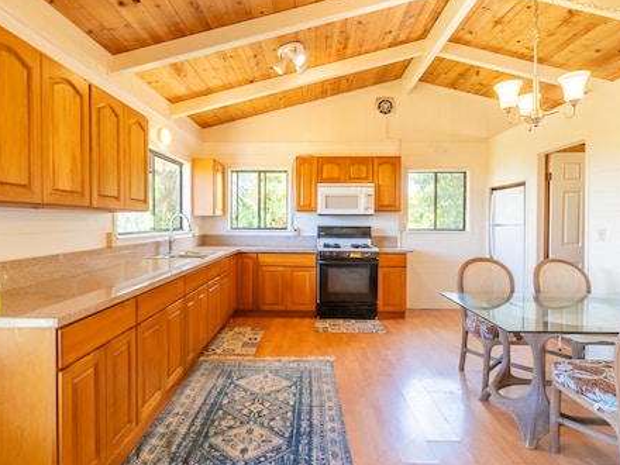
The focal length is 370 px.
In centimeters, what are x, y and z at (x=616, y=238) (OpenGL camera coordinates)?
(250, -5, -309)

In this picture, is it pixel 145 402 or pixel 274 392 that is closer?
pixel 145 402

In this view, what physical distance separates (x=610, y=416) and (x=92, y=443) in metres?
2.23

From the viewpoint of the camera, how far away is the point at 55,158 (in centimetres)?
169

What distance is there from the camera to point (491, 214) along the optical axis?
5.07m

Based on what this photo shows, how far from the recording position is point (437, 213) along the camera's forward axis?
17.1 feet

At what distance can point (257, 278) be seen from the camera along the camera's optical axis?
14.9 ft

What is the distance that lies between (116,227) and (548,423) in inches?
122

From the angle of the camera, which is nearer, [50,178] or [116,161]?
[50,178]

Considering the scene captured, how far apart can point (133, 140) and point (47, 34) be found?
2.37ft

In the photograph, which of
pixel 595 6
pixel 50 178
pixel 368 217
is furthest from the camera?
pixel 368 217

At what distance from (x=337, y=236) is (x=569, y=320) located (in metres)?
3.13

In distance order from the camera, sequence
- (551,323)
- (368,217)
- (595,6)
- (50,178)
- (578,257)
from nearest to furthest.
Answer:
(50,178), (551,323), (595,6), (578,257), (368,217)

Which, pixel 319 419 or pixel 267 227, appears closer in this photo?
pixel 319 419

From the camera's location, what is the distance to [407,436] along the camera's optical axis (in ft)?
6.86

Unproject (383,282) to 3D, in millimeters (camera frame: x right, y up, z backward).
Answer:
(907, -615, -4608)

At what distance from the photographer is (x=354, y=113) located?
16.7 feet

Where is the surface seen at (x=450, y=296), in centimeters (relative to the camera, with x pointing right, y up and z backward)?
(98, -45, -263)

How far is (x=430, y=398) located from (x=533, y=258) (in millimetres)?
2445

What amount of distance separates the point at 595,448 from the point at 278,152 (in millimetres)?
4251

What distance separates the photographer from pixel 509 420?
2.28m

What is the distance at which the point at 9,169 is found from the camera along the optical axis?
141 cm

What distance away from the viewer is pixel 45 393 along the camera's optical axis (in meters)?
1.31
